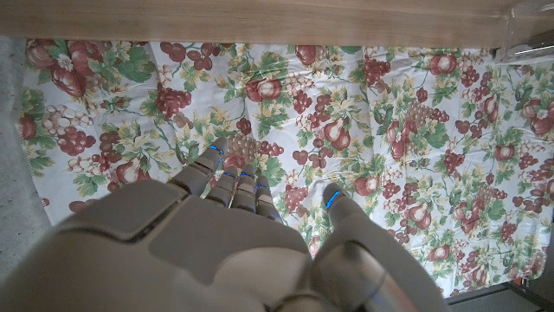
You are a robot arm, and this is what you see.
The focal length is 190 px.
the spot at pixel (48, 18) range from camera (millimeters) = 336
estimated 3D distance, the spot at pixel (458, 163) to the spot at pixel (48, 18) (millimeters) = 1097
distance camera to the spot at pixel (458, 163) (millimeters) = 653
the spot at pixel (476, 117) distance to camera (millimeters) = 644
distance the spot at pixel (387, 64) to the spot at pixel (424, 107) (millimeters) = 188
